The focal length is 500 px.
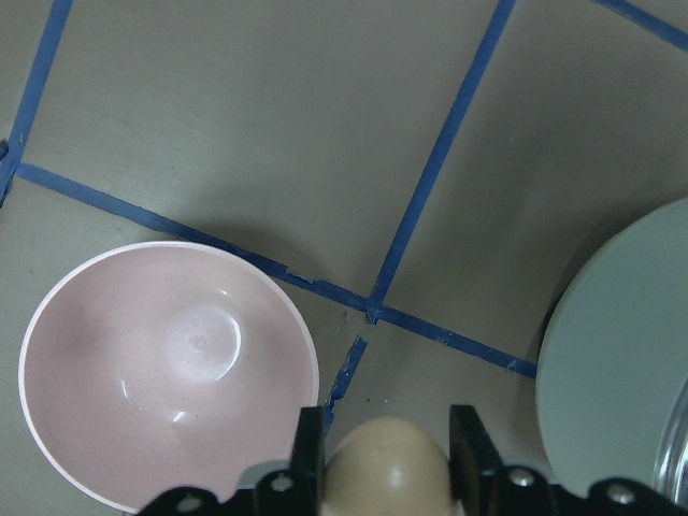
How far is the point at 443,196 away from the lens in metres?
0.321

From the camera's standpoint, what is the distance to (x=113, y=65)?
0.292 m

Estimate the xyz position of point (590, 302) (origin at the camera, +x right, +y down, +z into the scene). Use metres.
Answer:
(0.141, 0.025, 0.288)

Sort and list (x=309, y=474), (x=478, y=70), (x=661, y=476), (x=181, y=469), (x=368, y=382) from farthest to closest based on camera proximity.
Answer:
(x=368, y=382) > (x=478, y=70) > (x=181, y=469) > (x=661, y=476) > (x=309, y=474)

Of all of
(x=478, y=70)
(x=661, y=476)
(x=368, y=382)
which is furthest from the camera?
(x=368, y=382)

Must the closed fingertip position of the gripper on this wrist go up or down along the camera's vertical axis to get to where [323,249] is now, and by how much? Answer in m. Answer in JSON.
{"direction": "up", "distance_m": 0.064}

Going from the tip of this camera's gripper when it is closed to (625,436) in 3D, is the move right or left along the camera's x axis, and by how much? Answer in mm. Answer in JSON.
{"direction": "right", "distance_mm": 120}

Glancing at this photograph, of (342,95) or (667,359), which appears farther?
(342,95)

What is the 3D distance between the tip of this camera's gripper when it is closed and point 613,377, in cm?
15.3

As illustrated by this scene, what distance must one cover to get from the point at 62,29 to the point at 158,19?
0.055 meters

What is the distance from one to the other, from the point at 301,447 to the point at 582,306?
0.222 metres

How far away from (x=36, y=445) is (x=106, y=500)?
10.3 centimetres

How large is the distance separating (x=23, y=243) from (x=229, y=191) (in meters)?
0.129

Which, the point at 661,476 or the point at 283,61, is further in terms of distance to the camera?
the point at 283,61

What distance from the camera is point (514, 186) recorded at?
1.062 feet

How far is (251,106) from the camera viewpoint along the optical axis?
30.2 cm

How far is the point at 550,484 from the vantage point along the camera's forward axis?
0.111 m

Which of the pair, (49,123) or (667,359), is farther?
(49,123)

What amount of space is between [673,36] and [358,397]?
31.1 cm

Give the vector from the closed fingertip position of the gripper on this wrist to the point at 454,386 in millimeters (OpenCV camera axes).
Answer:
(61, 29, 182)

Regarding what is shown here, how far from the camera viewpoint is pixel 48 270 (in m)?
0.308

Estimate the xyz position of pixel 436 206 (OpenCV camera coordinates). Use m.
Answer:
(0.058, -0.034, 0.322)

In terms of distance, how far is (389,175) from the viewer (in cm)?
31.6

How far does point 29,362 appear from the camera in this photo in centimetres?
24.9

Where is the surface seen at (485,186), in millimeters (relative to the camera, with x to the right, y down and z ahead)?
(89, -47, 322)

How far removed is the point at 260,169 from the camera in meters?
0.309

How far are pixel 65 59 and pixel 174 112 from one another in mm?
68
